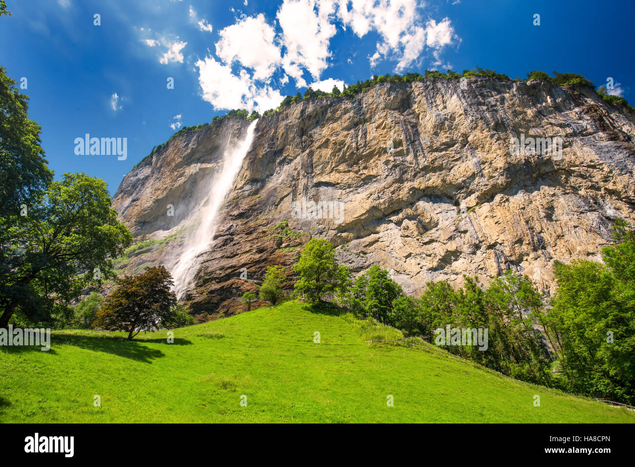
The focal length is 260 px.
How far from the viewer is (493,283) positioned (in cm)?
3622

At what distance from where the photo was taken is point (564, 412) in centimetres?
1672

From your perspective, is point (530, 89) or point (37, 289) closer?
point (37, 289)

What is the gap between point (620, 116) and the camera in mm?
55250

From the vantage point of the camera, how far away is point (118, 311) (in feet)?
77.9

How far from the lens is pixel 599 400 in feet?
72.0

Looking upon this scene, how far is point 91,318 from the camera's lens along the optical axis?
46.8 metres

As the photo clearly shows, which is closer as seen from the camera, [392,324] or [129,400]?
[129,400]

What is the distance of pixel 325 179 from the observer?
70938mm

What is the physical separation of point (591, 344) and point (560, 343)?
657 centimetres

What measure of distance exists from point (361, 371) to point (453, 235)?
39322 mm

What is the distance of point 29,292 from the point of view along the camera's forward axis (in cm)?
1675

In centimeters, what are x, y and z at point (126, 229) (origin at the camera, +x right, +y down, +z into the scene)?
(-1770, -38, 2442)

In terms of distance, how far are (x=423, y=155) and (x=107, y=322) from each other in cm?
6344

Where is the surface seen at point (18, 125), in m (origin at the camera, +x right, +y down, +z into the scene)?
(-22.64, -8.15, 19.97)

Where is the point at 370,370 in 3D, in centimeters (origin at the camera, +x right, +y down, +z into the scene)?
(423, 1079, 2086)

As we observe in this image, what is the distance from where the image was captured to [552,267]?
41.3 m

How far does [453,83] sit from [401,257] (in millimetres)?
46750

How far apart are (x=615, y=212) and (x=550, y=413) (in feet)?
153

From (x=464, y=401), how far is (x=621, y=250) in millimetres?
22193
